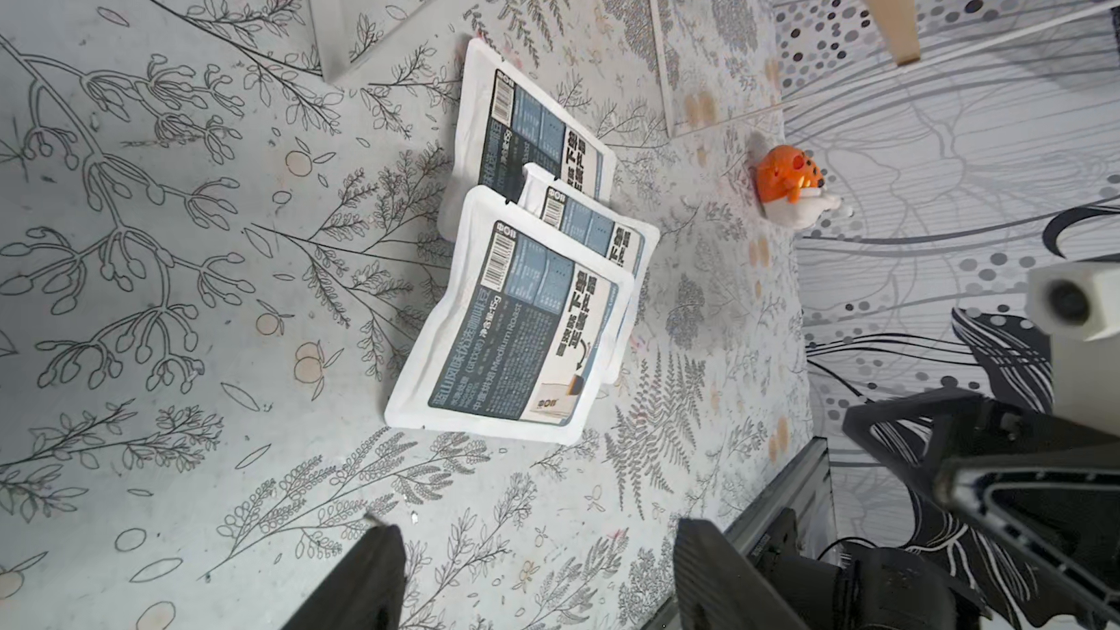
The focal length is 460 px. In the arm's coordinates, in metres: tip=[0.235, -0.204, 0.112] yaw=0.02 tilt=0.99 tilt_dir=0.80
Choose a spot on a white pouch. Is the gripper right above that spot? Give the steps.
White pouch: at (508, 358)
Where the gripper would land: (533, 541)
Offset right in the image ≈ 0.077 m (measured parallel to the ground, though from here the point appears left of the landing spot)
Offset up in the image ≈ 0.035 m
Image right, in the arm's axes = (cos(yaw), sin(yaw)) = (cos(0.02), sin(0.02)) = (1.000, 0.020)
Image up, in the arm's axes = (-sin(yaw), cos(yaw)) = (-0.020, 1.000)
Move = offset right × image right + offset up × image up = 0.077 × (1.000, 0.020) + 0.035 × (-0.020, 1.000) = (0.076, 0.037) m
Goal = tip + move = (0.235, -0.204) + (0.076, 0.037) = (0.311, -0.167) m
Length of the move = √(0.076² + 0.037²) = 0.085 m
Lined up (within 0.02 m)? 0.085 ≥ 0.02, so no
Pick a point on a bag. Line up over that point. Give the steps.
Bag: at (513, 127)
Where the gripper would land: (533, 541)
Offset right in the image ≈ 0.084 m (measured parallel to the ground, though from here the point appears left of the landing spot)
Offset up in the image ≈ 0.145 m
Image right, in the arm's axes = (cos(yaw), sin(yaw)) = (cos(0.02), sin(0.02)) = (1.000, 0.020)
Image up, in the arm's axes = (-sin(yaw), cos(yaw)) = (-0.020, 1.000)
Move = offset right × image right + offset up × image up = 0.084 × (1.000, 0.020) + 0.145 × (-0.020, 1.000) = (0.081, 0.147) m
Goal = tip + move = (0.235, -0.204) + (0.081, 0.147) = (0.316, -0.057) m
Length of the move = √(0.081² + 0.147²) = 0.168 m
Already lined up (within 0.02 m)? 0.168 ≥ 0.02, so no
